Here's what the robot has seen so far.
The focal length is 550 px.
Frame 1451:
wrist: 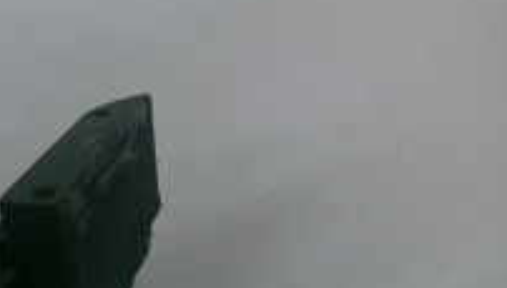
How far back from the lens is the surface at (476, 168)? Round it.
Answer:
0.16 meters
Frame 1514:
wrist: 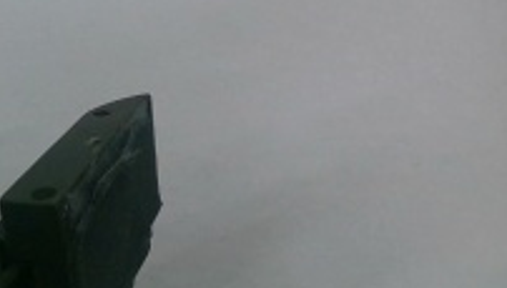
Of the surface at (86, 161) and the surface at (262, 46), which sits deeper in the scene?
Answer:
the surface at (262, 46)
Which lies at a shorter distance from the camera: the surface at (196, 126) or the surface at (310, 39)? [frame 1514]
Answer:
the surface at (196, 126)
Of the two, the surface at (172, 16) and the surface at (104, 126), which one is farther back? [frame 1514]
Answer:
the surface at (172, 16)
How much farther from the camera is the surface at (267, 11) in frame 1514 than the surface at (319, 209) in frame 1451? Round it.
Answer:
0.04 meters
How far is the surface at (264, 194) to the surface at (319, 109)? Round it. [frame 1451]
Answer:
0.03 meters
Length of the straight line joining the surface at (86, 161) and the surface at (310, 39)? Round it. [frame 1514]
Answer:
0.12 meters
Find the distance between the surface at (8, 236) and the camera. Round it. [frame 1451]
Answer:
0.07 meters
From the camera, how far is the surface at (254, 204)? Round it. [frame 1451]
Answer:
0.15 meters
